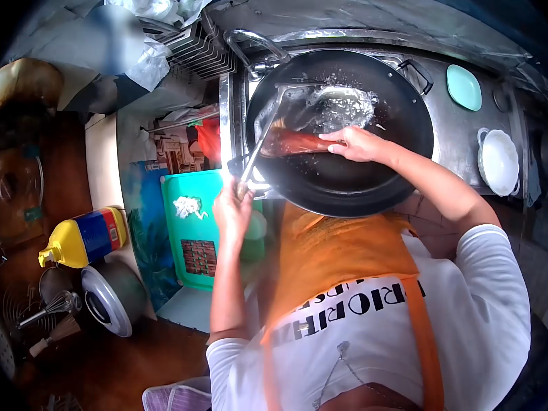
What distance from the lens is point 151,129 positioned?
0.68 m

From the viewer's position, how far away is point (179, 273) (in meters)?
0.81

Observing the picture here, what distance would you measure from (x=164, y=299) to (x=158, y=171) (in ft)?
1.68

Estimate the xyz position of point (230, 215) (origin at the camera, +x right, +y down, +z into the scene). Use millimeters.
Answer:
(-78, 18, 375)

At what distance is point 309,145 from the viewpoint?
0.47 m

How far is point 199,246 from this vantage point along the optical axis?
76.9 cm

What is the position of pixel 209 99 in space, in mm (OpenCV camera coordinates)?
(-233, -379, 662)

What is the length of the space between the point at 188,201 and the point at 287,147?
424 mm

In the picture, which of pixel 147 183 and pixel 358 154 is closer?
pixel 358 154

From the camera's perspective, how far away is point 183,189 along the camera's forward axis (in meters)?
0.75

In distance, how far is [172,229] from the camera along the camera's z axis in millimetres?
775

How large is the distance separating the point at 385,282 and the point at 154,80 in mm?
526

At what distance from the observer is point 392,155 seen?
0.33 meters

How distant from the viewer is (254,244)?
103.3 centimetres

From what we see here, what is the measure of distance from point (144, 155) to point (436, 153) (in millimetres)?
949

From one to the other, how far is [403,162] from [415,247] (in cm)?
15.8

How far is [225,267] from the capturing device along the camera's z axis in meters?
0.37

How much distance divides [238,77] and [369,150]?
0.42m

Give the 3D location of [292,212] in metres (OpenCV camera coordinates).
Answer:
(0.063, 0.024, 0.733)
